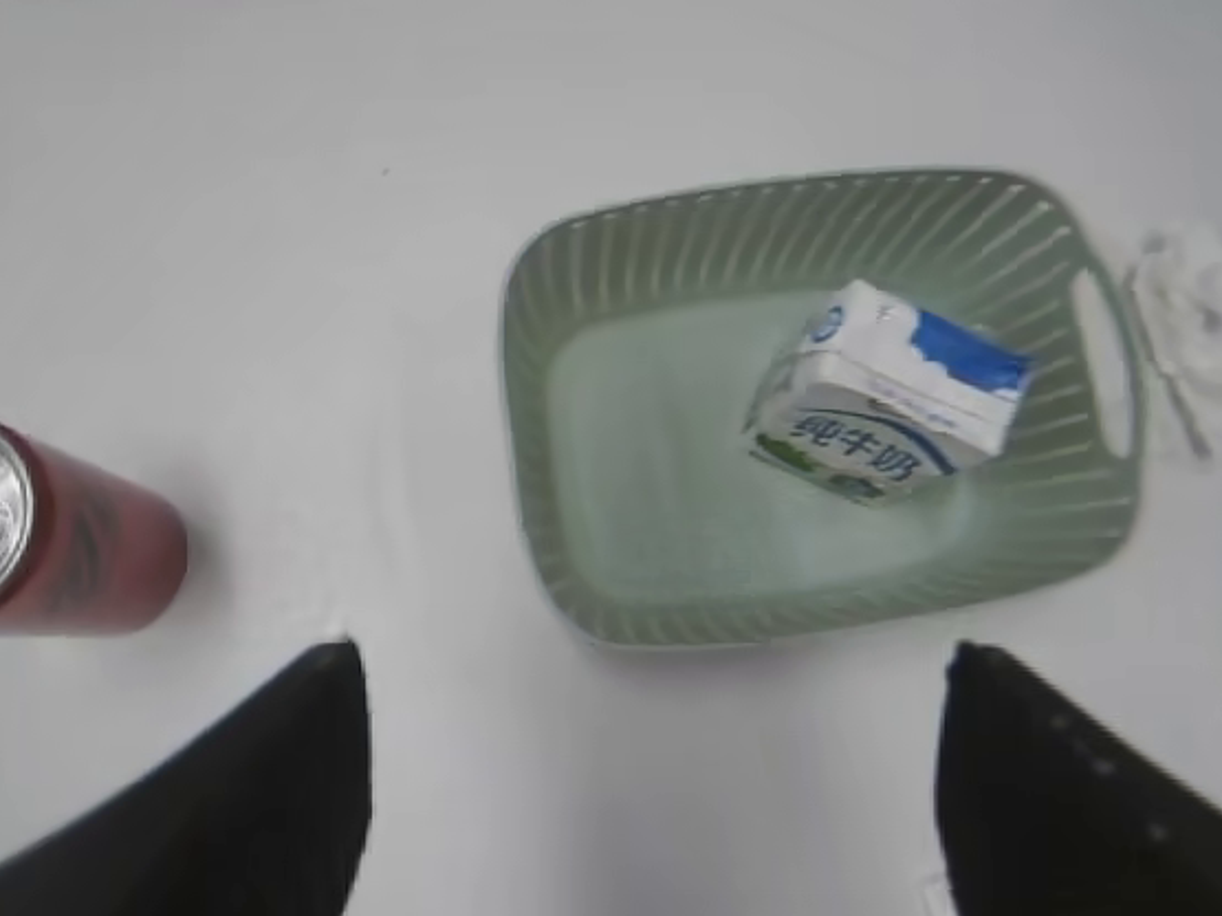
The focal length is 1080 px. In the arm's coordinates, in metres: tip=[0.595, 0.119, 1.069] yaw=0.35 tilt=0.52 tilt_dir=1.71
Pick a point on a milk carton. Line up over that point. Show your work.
Milk carton: at (890, 399)
Where the gripper would land: (546, 631)
Offset right in the image ≈ 0.106 m
Offset up in the image ≈ 0.078 m
Image right, in the arm's axes = (cos(yaw), sin(yaw)) = (cos(0.35), sin(0.35)) = (0.939, 0.343)
Image up, in the arm's axes = (-sin(yaw), cos(yaw)) = (-0.343, 0.939)
Move = offset right * image right + offset up * image up = 0.106 * (0.939, 0.343) + 0.078 * (-0.343, 0.939) = (0.073, 0.110) m
New position = tip + move = (0.595, 0.119) + (0.073, 0.110) = (0.668, 0.229) m
Distance to move = sqrt(0.073^2 + 0.110^2) = 0.132 m
Lined up already (within 0.02 m)? 0.132 >= 0.02, so no
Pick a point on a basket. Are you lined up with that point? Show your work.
Basket: at (646, 311)
Where the gripper would land: (546, 631)
Offset right in the image ≈ 0.040 m
Offset up in the image ≈ 0.135 m
Image right, in the arm's axes = (cos(yaw), sin(yaw)) = (cos(0.35), sin(0.35)) = (0.939, 0.343)
Image up, in the arm's axes = (-sin(yaw), cos(yaw)) = (-0.343, 0.939)
Move = offset right * image right + offset up * image up = 0.040 * (0.939, 0.343) + 0.135 * (-0.343, 0.939) = (-0.009, 0.140) m
New position = tip + move = (0.595, 0.119) + (-0.009, 0.140) = (0.586, 0.259) m
Distance to move = sqrt((-0.009)^2 + 0.140^2) = 0.140 m
Lined up (within 0.02 m)? 0.140 >= 0.02, so no
